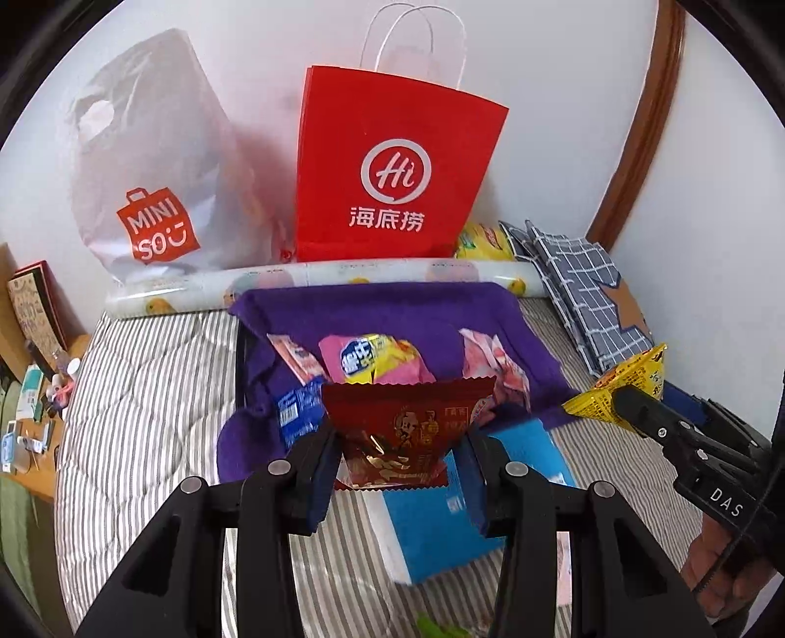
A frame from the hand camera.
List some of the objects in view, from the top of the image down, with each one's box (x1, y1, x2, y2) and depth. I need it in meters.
1. red paper bag: [296, 66, 508, 261], 0.311 m
2. gray checkered fabric: [526, 221, 654, 373], 0.498 m
3. white plastic roll: [105, 258, 547, 319], 0.291 m
4. purple cloth: [217, 283, 576, 482], 0.378 m
5. pink snack bag: [459, 328, 531, 425], 0.289 m
6. pink snack bag: [267, 334, 330, 386], 0.254 m
7. pink snack bag: [319, 334, 436, 384], 0.245 m
8. blue package: [277, 376, 326, 451], 0.230 m
9. blue package: [363, 419, 576, 585], 0.156 m

